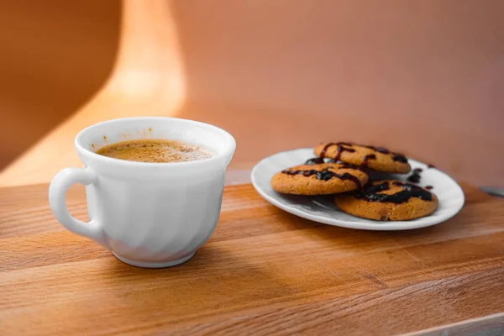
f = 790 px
Can you estimate how far the cookie with chocolate drizzle at 388,201 is from the white ceramic cup at 146,191? Use millimetres. A rough figure will do. Reply in plain English.
=> Best guess: 188mm.
What would a ruler say the cookie with chocolate drizzle at 388,201 is, lengthwise? Use millimetres. A rough figure will do. Reply in plain English.
=> 69mm, roughly.
In the real world, how wide is the white ceramic cup? Use millimetres. A rough figure will do. Reply in plain English.
=> About 94mm.
Camera-to-white ceramic cup range? Use millimetres. A rough figure will do. Reply in plain English.
=> Around 415mm.
